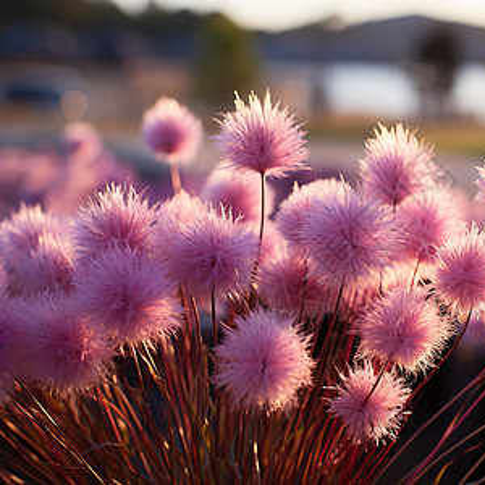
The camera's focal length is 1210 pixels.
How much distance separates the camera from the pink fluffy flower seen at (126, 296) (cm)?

44.5

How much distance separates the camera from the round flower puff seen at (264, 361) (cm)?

44.0

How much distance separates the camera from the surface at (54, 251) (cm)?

53.6

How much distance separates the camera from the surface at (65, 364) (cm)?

46.5

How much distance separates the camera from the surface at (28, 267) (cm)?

52.9

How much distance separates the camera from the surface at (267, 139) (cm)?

48.0

